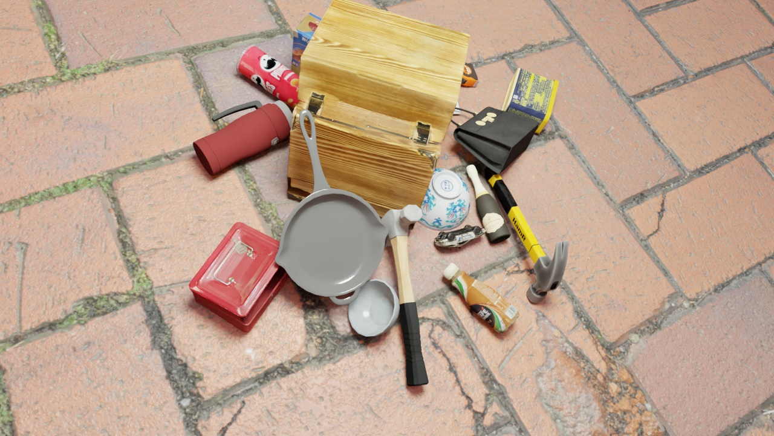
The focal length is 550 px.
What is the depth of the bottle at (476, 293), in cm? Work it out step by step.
Edges: (445, 268), (512, 324)
Real size across the line of sight: about 17.3 cm
Apparent size = sqrt((512 - 445)^2 + (324 - 268)^2) = 87 px
Distance = focal length * real size / apparent size = 550 * 17.3 / 87 = 109.4 cm
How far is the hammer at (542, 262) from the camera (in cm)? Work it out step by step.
Edges: (490, 169), (537, 303)
Real size across the line of sight: about 29.9 cm
Apparent size = sqrt((537 - 490)^2 + (303 - 169)^2) = 142 px
Distance = focal length * real size / apparent size = 550 * 29.9 / 142 = 115.8 cm
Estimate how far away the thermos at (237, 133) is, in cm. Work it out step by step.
Edges: (200, 162), (291, 113)
Real size across the line of sight: about 21.3 cm
Apparent size = sqrt((291 - 200)^2 + (162 - 113)^2) = 103 px
Distance = focal length * real size / apparent size = 550 * 21.3 / 103 = 113.7 cm
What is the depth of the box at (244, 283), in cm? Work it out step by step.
Edges: (271, 237), (216, 314)
Real size across the line of sight: about 17.2 cm
Apparent size = sqrt((271 - 216)^2 + (314 - 237)^2) = 95 px
Distance = focal length * real size / apparent size = 550 * 17.2 / 95 = 99.6 cm
